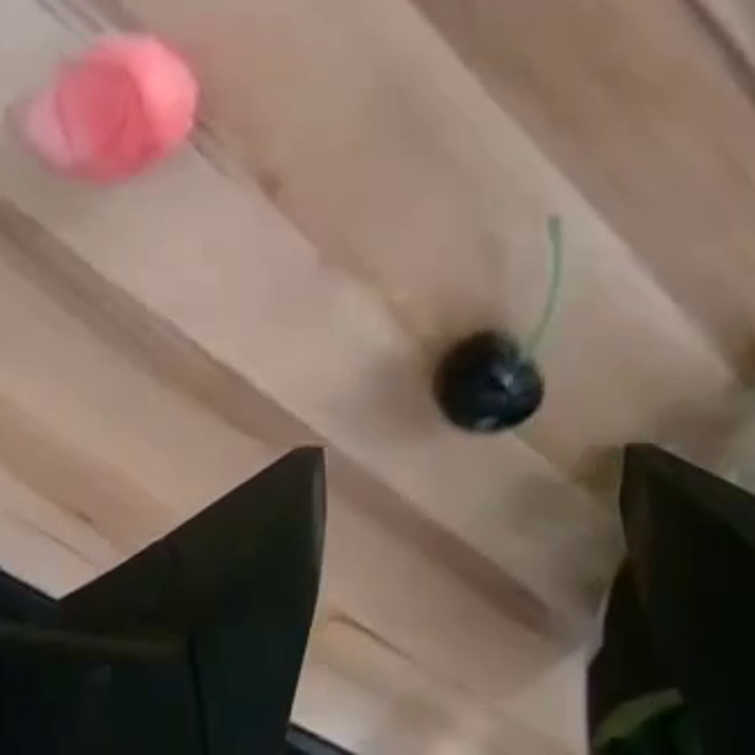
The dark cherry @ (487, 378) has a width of 2.4 cm.
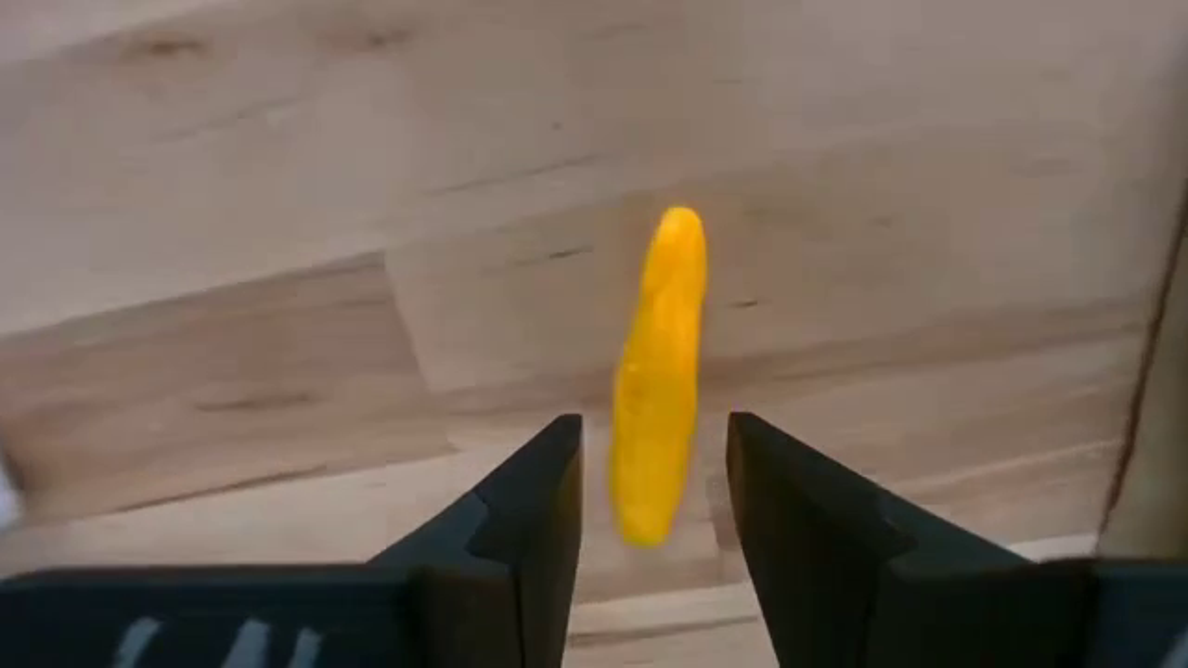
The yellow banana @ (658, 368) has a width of 1.4 cm.
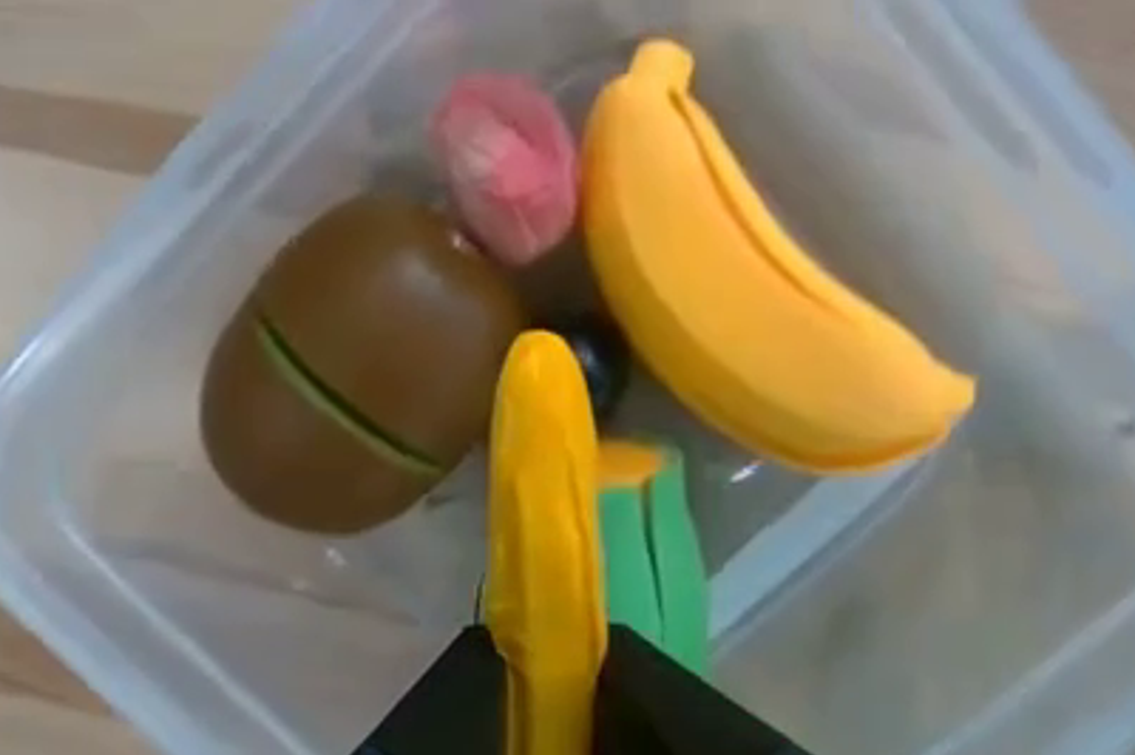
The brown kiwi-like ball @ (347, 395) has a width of 6.3 cm.
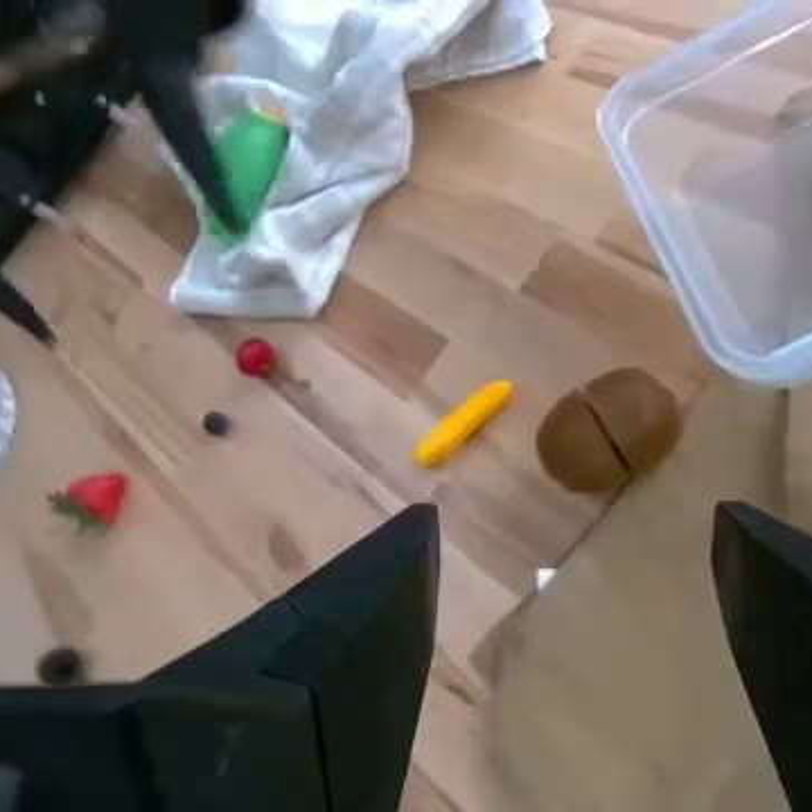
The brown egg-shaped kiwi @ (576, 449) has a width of 3.1 cm.
